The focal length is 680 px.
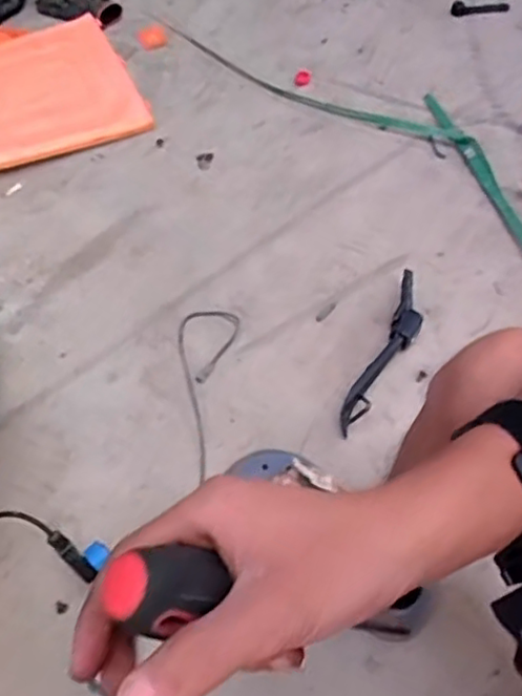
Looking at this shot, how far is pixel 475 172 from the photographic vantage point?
46.88 inches

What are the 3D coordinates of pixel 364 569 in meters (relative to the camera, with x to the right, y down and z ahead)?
(0.039, 0.083, 0.252)

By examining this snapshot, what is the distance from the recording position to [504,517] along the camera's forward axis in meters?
0.274

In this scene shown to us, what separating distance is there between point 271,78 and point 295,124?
15.6 centimetres

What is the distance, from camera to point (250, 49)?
1451mm

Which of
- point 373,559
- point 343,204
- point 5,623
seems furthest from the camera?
point 343,204

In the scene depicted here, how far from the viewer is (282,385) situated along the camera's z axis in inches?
36.03

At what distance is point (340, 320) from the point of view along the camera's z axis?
0.995 meters

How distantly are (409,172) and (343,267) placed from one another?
10.68 inches

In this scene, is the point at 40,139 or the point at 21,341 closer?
the point at 21,341

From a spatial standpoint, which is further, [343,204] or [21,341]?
[343,204]

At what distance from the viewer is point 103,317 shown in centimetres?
102.1

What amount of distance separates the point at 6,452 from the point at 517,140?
101.2cm

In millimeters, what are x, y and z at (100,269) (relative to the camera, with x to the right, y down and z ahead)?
(-247, -121, 1065)

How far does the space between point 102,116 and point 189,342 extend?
1.786ft

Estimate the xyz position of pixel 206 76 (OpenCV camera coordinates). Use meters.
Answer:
(-0.109, -0.548, 1.395)

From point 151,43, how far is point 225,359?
88.5 centimetres

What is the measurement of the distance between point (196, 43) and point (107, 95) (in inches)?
11.96

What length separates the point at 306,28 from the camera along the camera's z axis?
1.530m

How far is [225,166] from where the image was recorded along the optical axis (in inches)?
48.27

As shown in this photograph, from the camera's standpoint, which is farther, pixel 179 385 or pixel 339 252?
pixel 339 252

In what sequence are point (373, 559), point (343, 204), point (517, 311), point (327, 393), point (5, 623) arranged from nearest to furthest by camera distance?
point (373, 559), point (5, 623), point (327, 393), point (517, 311), point (343, 204)

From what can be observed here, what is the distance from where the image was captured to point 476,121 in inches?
51.30
